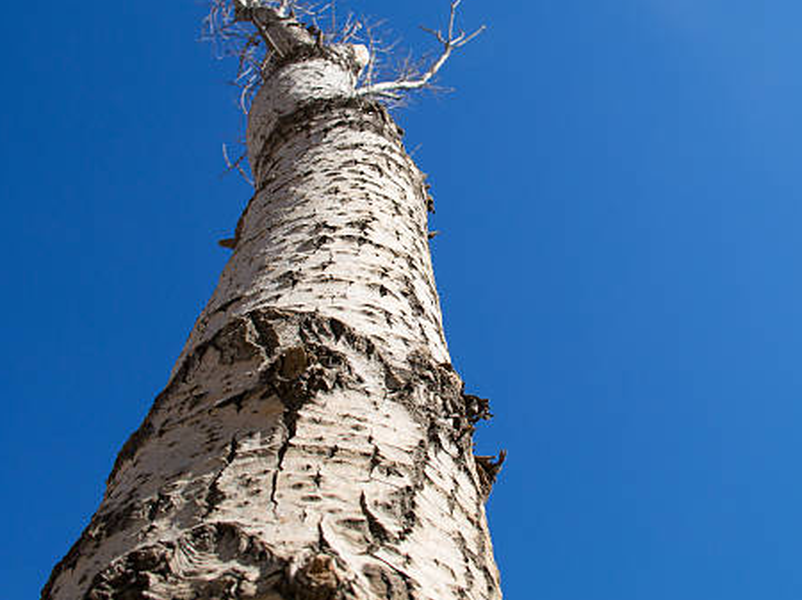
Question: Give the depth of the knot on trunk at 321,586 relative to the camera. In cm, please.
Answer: 65.9

